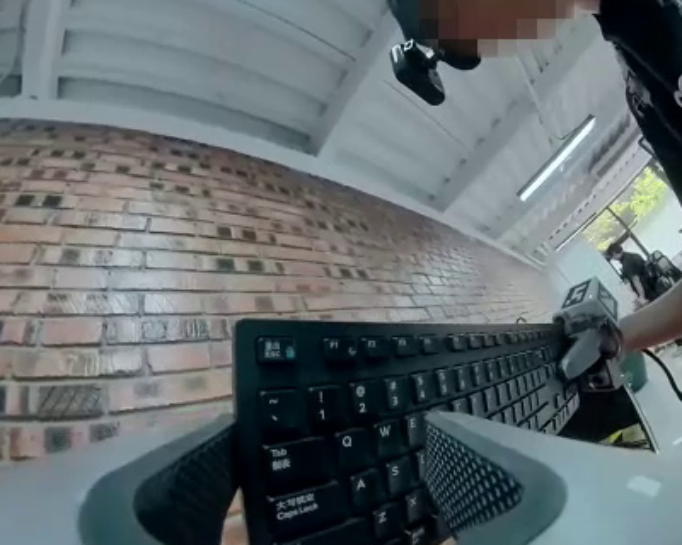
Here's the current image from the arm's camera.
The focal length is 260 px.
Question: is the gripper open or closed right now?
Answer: it's open, with its jaws apart on either side of the keyboard's end.

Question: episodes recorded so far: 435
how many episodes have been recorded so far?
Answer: 435 episodes

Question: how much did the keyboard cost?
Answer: i can't tell its price from a photo.

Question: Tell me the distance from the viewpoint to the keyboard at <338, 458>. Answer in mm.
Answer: About 88 mm

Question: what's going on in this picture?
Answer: a gripper is around one end of a black keyboard while a person's hand with a device on it is at the other end, with a brick wall behind.

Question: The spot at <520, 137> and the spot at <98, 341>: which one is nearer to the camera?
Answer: The spot at <98, 341>

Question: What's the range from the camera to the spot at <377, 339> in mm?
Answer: About 115 mm

